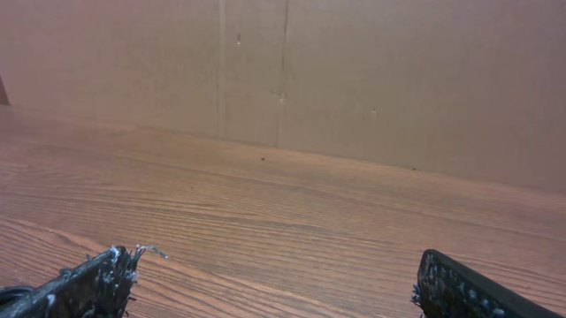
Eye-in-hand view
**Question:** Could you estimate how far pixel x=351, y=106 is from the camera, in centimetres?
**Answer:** 58.6 cm.

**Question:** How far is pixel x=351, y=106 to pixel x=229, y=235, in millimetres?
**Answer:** 361 mm.

